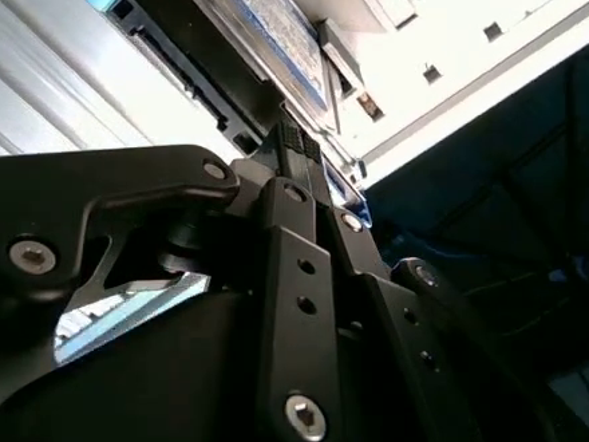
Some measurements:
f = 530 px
The distance between the camera and point (491, 206) comes out to 52.6 in.
Between point (430, 78) and point (427, 237), the lens is nearest to point (430, 78).
The depth of point (106, 210) is 3.4 in.
